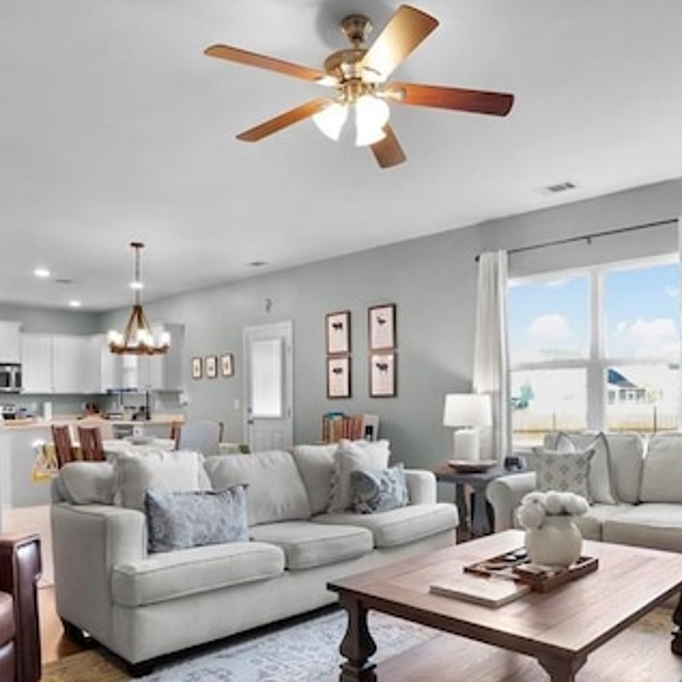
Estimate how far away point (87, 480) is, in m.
3.13
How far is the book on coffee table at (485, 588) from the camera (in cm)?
228.9
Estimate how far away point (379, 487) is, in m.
3.89
